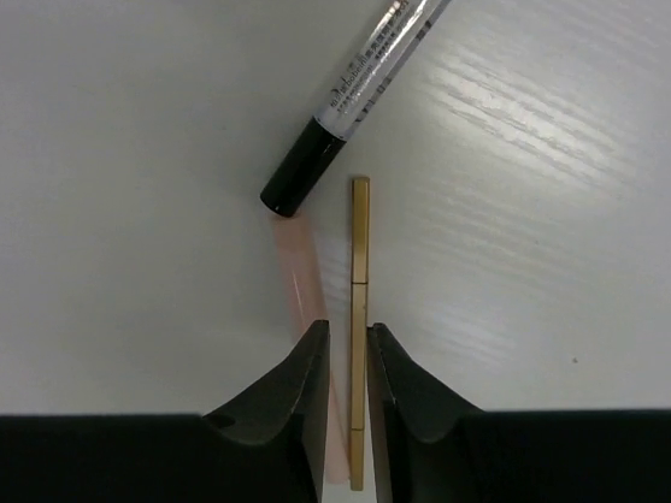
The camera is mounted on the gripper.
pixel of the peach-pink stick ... (296, 267)
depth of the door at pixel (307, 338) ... Door not found.
